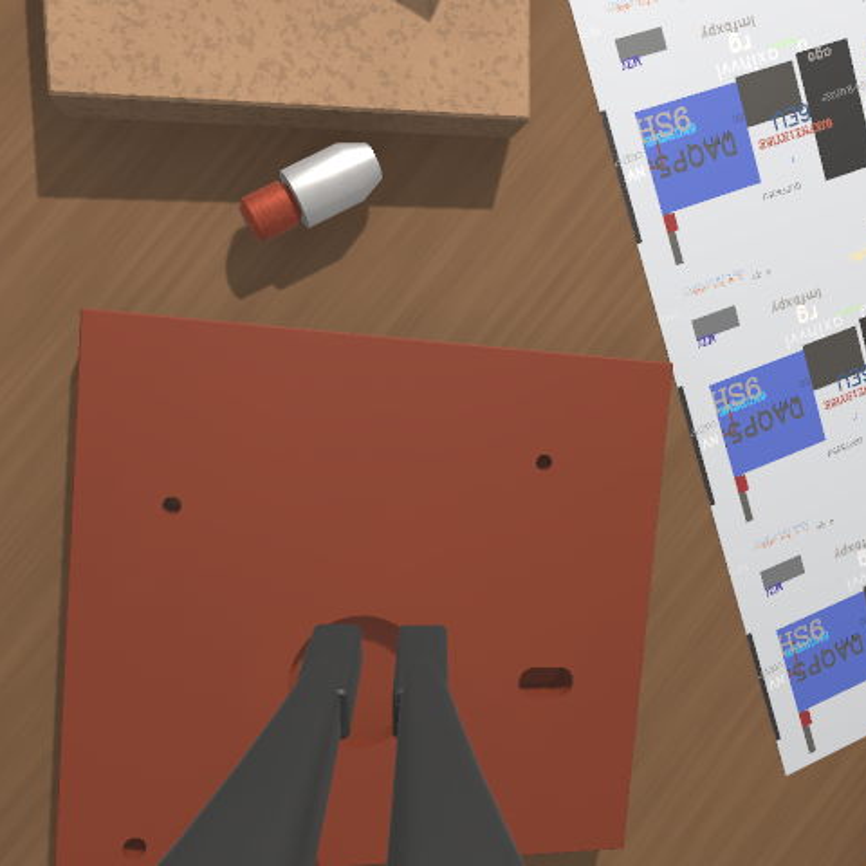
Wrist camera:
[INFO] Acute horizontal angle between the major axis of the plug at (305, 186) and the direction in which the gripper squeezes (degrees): 28°
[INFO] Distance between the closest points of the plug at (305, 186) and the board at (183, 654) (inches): 1 inch
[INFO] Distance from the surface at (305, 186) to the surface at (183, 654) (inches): 5 inches
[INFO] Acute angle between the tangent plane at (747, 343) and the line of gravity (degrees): 90°
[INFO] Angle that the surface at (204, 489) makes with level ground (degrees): 0°
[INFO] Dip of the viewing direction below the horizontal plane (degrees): 77°
